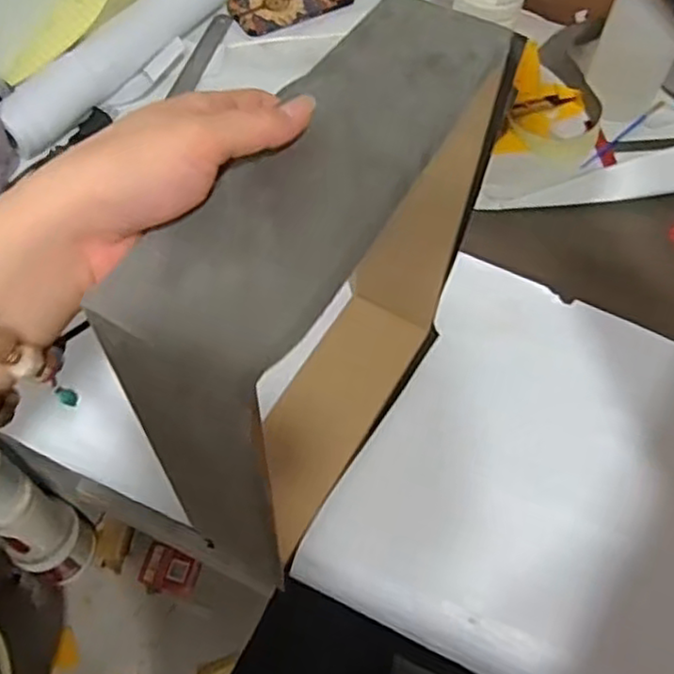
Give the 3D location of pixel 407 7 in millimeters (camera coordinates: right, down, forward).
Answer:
(38, -183, 355)

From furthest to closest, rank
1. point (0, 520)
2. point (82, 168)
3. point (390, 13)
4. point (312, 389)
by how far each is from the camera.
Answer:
point (0, 520), point (312, 389), point (390, 13), point (82, 168)

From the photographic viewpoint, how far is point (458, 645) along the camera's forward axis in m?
0.491

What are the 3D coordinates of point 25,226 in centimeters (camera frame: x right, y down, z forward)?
(-11.5, -4.1, 24.0)

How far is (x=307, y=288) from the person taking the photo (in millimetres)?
256

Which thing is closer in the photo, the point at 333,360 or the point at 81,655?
the point at 333,360

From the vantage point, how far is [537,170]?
703 mm

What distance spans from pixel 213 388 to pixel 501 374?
379 mm

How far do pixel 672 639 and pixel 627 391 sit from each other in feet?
0.590

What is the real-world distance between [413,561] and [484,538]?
0.056 meters

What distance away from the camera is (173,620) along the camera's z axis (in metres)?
1.144

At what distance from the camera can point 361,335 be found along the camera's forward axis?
59.8cm

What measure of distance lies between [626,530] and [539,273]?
0.757 feet

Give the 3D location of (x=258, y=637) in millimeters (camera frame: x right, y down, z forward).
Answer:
(-78, 287, 682)

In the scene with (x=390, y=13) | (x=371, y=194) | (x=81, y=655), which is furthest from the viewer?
(x=81, y=655)

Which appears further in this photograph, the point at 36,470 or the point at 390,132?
the point at 36,470

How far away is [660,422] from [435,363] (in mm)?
184

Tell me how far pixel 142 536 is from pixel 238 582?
0.191 meters

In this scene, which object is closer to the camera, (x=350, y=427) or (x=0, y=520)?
(x=350, y=427)

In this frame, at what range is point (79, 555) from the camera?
1183 mm

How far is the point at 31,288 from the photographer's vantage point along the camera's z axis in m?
0.256

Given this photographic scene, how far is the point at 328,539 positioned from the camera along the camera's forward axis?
1.675 ft

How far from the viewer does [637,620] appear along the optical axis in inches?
19.73
